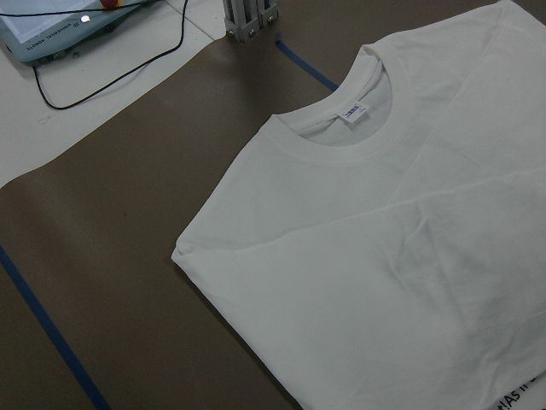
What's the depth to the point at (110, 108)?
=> Roughly 617 millimeters from the viewpoint.
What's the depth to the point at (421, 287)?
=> Roughly 369 millimeters from the viewpoint.
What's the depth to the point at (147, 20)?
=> Roughly 690 millimeters from the viewpoint.
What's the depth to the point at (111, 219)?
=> Roughly 420 millimeters from the viewpoint.
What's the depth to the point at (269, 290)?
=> Roughly 378 millimeters from the viewpoint.
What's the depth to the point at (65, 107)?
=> Roughly 621 millimeters from the viewpoint.
